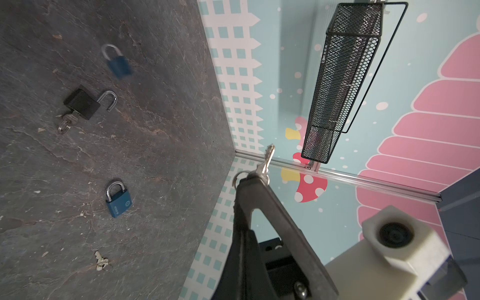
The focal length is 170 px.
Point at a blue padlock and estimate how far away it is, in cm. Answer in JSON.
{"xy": [119, 202], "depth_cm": 31.4}
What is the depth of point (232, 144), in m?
0.88
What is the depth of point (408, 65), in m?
0.44
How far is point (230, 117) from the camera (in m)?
0.81
